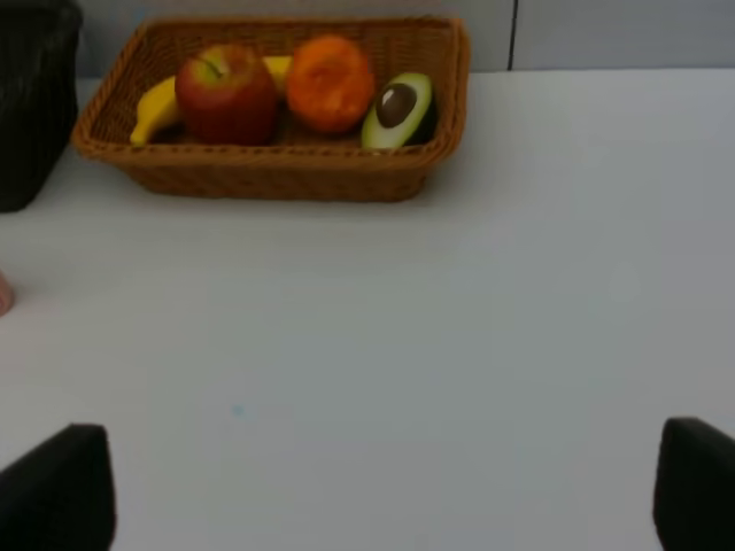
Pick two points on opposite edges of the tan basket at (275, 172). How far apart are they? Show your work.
Real size ≈ 29.4 cm
Opposite edges: (85, 109), (465, 109)
Apparent size = 465 - 85 = 380 px
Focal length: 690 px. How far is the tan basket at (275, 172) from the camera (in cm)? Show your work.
Depth = focal length * real size / apparent size = 690 * 29.4 / 380 = 53.4 cm
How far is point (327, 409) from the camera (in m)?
0.43
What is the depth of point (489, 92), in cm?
63.9
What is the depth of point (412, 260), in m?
0.51
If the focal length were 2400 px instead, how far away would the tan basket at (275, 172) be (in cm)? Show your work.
Depth = focal length * real size / apparent size = 2400 * 29.4 / 380 = 185.7 cm
